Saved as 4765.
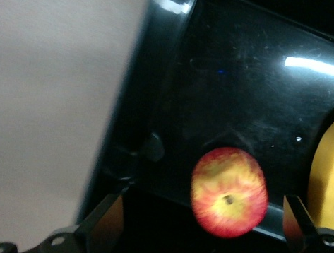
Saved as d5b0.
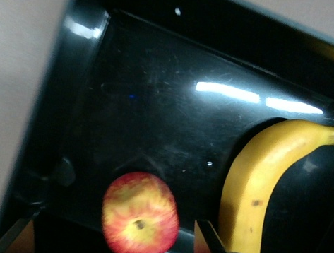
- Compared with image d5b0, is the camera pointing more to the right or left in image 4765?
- Left
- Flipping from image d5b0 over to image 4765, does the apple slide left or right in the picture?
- Right
